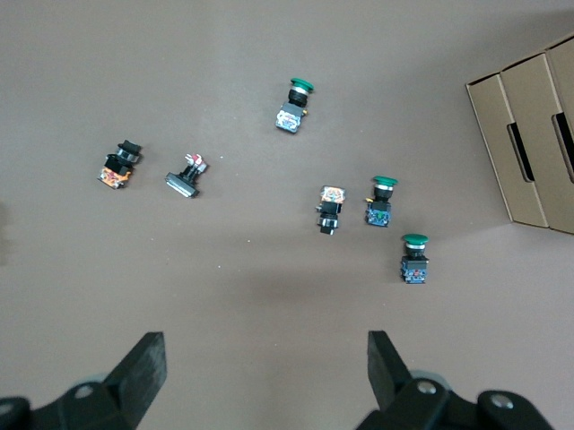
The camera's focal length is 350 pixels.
Q1. How much distance separates the camera from the green-capped push buttons at (x=379, y=202)? Give it in m. Roughly is fine.
A1. It's 0.56 m away.

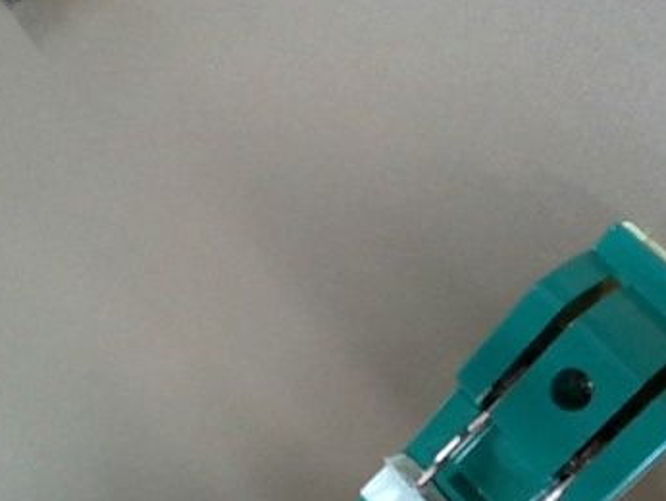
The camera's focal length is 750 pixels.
Q2. How much distance separates the camera from pixel (x=0, y=193)? Give it in m. Roughly is fine.
A2. It's 0.30 m away.

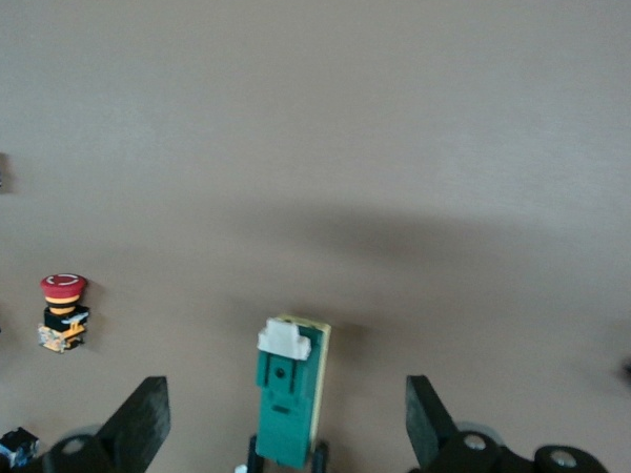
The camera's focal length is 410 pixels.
Q3. How much distance separates the camera from the load switch at (x=287, y=404)? Give it in m. Roughly is fine.
A3. It's 0.33 m away.

